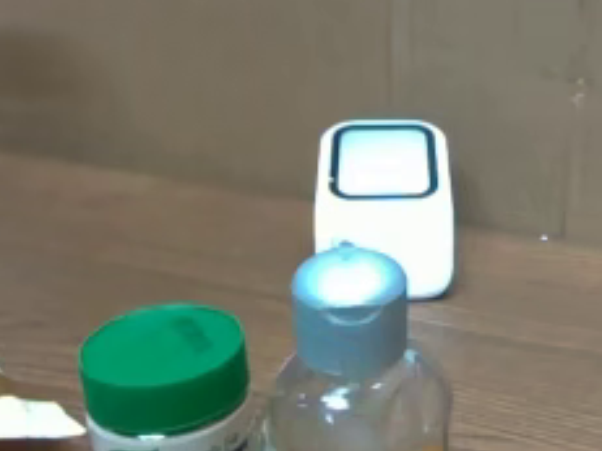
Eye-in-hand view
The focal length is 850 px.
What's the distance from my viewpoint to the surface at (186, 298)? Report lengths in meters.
Estimated at 0.582 m.
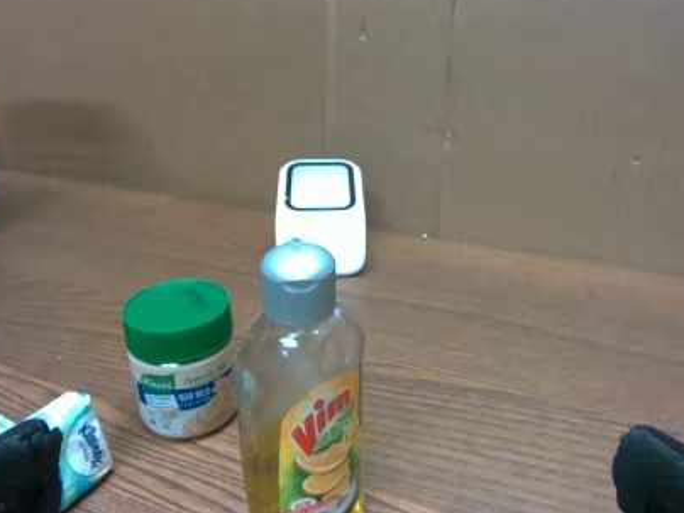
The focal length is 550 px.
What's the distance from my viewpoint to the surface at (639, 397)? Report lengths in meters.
Estimated at 0.388 m.
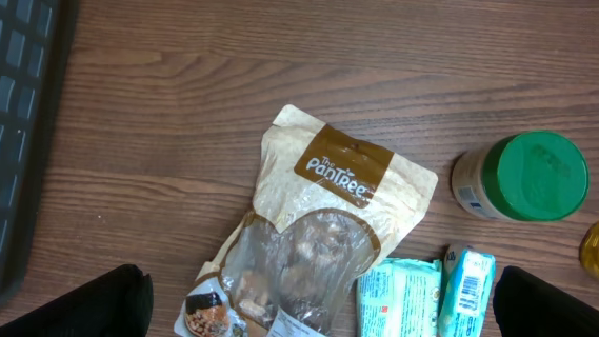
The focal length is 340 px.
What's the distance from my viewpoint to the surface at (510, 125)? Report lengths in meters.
Estimated at 0.324 m.
